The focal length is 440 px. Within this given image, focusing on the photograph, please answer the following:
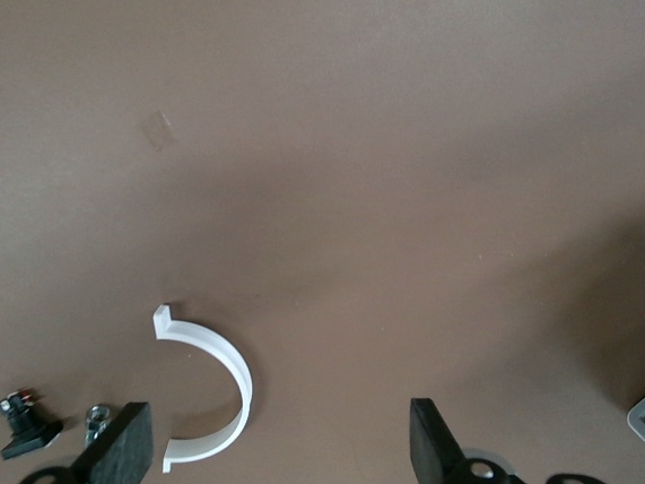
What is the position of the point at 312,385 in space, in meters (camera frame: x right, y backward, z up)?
(-0.011, -0.459, -0.150)

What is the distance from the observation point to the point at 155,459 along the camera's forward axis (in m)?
0.486

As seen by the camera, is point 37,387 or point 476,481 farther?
point 37,387

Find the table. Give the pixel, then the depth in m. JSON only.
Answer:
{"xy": [398, 138], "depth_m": 0.380}

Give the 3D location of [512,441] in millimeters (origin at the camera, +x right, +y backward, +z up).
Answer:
(212, -489, -223)

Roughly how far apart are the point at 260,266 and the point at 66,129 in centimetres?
20.6

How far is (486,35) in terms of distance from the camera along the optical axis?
0.355 meters

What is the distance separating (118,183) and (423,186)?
272mm

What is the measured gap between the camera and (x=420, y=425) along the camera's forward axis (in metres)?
0.133

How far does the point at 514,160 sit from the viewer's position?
1.274 feet

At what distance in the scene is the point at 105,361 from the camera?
44.4cm

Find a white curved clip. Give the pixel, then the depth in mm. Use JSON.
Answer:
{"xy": [244, 387], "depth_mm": 436}

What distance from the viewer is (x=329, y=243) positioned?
1.341 ft

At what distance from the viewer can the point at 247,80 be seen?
36.1 centimetres

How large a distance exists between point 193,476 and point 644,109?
58.2 centimetres

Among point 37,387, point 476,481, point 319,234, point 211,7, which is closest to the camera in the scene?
point 476,481

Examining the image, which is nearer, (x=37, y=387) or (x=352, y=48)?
(x=352, y=48)

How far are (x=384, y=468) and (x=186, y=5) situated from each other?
1.656 feet

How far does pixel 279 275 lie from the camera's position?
0.418 metres
